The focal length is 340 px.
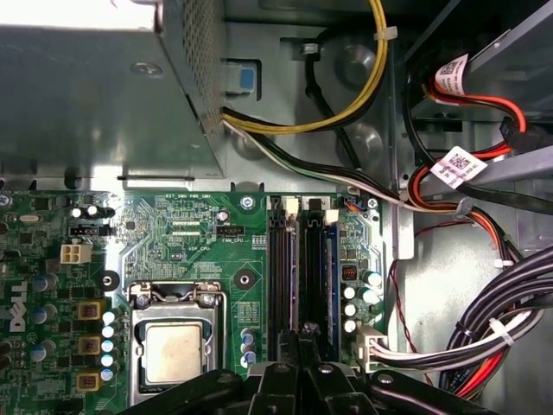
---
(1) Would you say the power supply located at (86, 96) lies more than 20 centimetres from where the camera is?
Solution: No.
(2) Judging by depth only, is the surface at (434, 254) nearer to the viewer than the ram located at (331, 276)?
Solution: No.
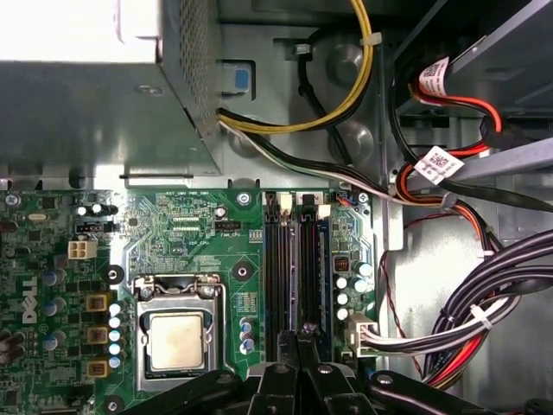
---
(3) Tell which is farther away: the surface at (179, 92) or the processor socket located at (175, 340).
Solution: The processor socket located at (175, 340).
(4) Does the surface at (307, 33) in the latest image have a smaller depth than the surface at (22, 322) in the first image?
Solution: No.
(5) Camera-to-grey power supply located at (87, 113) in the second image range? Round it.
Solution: 9 centimetres.
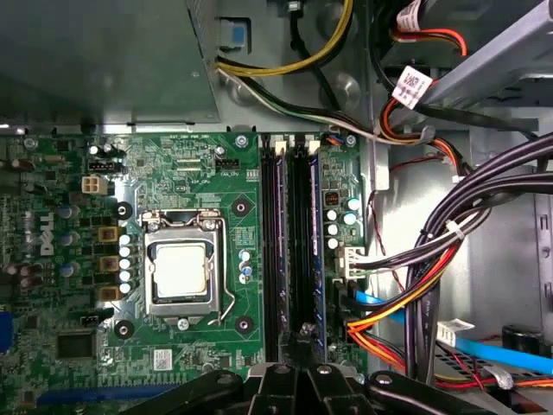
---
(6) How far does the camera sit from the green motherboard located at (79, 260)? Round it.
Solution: 21 centimetres.
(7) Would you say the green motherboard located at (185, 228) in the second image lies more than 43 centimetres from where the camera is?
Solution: No.
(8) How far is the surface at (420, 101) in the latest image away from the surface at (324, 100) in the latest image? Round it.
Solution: 9 centimetres.
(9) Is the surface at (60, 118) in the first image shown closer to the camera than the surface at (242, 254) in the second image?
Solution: Yes.
